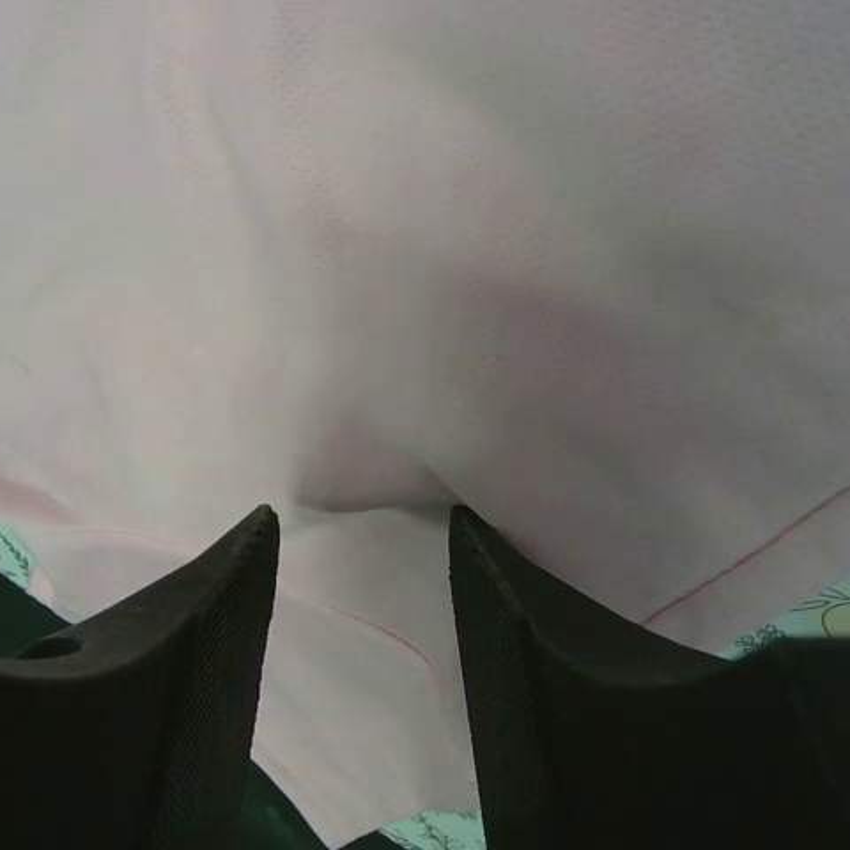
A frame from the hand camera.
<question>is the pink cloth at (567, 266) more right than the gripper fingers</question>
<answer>Yes.</answer>
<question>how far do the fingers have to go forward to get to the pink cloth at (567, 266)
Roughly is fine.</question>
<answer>1 cm along the approach axis.</answer>
